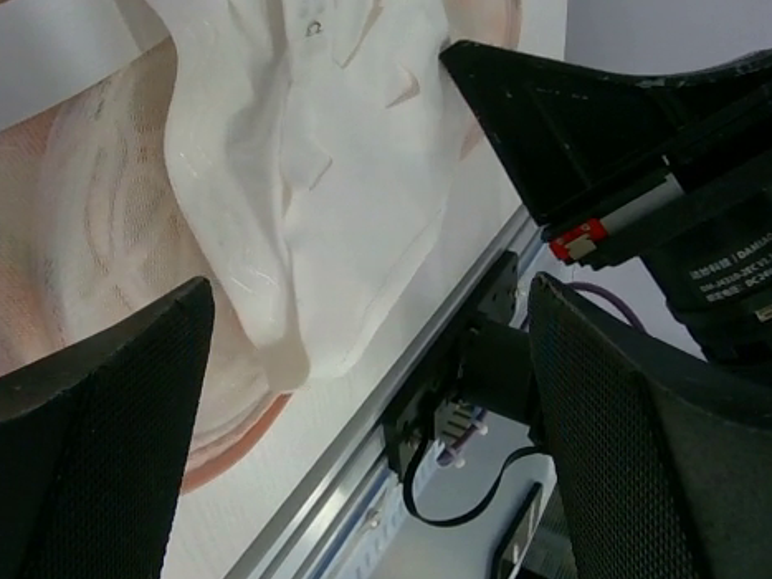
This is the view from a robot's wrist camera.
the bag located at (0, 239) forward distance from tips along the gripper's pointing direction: 1.0 cm.
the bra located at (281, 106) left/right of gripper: Left.
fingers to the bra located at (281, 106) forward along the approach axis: 6.6 cm.
